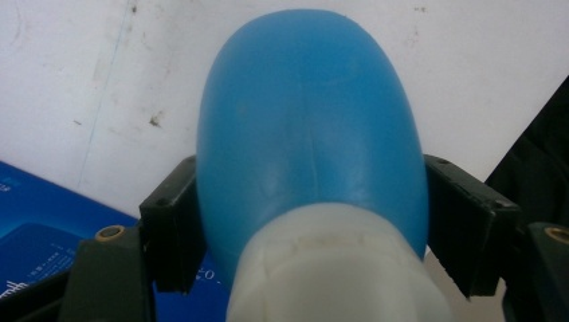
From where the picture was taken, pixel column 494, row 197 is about 3 inches away.
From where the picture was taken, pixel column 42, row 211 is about 8 inches away.
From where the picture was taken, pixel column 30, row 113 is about 8 inches away.
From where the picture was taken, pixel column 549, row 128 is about 13 inches away.
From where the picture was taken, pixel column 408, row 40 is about 8 inches away.
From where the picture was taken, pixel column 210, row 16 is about 8 inches away.
